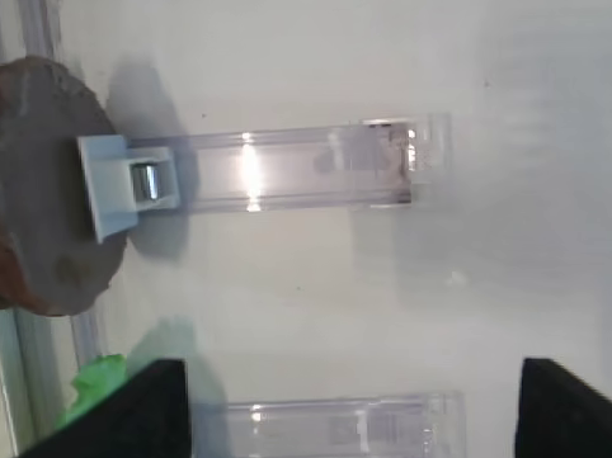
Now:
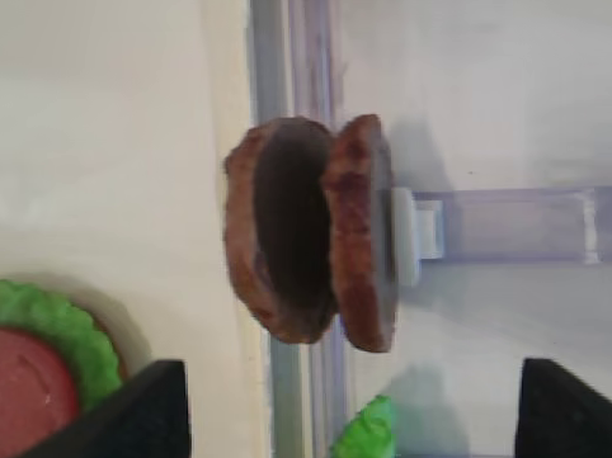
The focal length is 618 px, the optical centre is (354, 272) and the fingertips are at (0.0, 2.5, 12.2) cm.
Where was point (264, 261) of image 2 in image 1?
out of view
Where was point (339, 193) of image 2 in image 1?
out of view
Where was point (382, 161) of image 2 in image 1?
[60, 108]
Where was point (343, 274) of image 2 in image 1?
out of view
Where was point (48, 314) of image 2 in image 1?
out of view
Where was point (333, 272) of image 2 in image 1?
out of view
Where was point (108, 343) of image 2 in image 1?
out of view
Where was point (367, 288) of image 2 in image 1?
[5, 251]
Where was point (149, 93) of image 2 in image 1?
out of view
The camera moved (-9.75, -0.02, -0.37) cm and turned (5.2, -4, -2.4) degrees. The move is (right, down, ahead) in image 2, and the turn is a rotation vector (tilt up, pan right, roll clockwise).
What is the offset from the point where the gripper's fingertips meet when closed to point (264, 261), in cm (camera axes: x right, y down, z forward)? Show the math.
Match in image 1: out of view, so can't triangulate
Depth ≈ 20.9 cm
Right of the camera = (x − centre x) × depth ÷ focal length = (264 − 354) × 20.9 ÷ 618 = -3.0 cm
Down from the camera = (y − centre y) × depth ÷ focal length = (261 − 272) × 20.9 ÷ 618 = -0.4 cm
Offset = (right, down, depth) − fingertips = (-3.0, -0.4, 20.9) − (0.0, 2.5, 12.2) = (-3.0, -2.9, 8.7) cm
Would the fingertips close on that exact spot? no
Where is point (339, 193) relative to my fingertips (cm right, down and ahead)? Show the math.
Match in image 1: out of view, so can't triangulate
Depth ≈ 19.8 cm
Right of the camera = (x − centre x) × depth ÷ focal length = (339 − 354) × 19.8 ÷ 618 = -0.5 cm
Down from the camera = (y − centre y) × depth ÷ focal length = (193 − 272) × 19.8 ÷ 618 = -2.5 cm
Offset = (right, down, depth) − fingertips = (-0.5, -2.5, 19.8) − (0.0, 2.5, 12.2) = (-0.5, -5.0, 7.6) cm
Would the fingertips close on that exact spot? no
